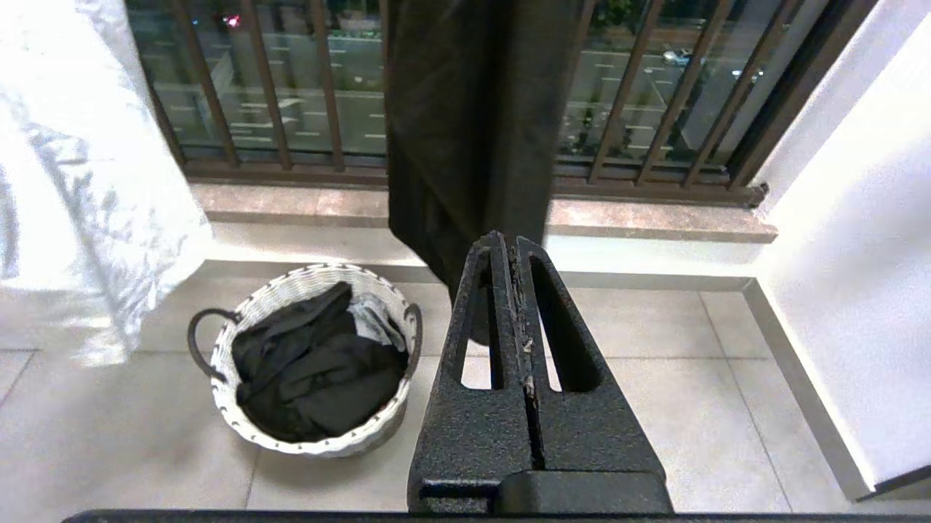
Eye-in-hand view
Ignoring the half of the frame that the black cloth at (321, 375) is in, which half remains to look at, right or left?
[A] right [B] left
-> A
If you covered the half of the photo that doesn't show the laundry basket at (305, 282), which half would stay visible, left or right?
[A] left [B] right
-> A
